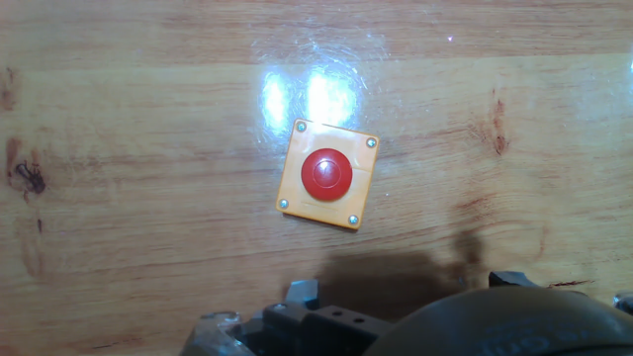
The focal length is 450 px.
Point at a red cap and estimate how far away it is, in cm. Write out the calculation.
Position in the image: (326, 169)
Opposite edges: (326, 148), (326, 200)
Size in the image = 200 - 148 = 52 px
True size ≈ 3.9 cm
Depth = focal length * true size / size in the image = 450 * 3.9 / 52 = 33.8 cm
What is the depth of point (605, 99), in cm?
42.0
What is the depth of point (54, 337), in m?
0.427
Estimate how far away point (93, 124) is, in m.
0.423
